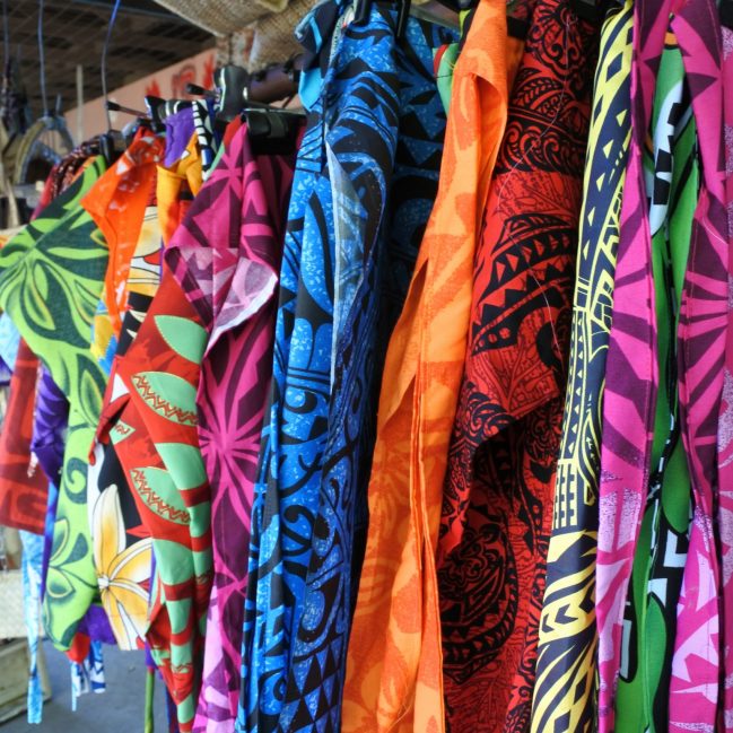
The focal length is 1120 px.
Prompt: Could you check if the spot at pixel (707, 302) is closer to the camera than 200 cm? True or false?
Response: True

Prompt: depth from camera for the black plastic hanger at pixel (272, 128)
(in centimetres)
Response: 160.2 cm

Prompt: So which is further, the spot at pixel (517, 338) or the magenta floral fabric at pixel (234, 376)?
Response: The magenta floral fabric at pixel (234, 376)

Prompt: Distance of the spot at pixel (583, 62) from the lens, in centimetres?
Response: 136.6 cm

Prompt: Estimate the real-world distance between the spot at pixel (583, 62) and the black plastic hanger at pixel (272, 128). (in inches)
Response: 18.3 in

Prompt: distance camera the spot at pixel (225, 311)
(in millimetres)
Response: 1526 mm

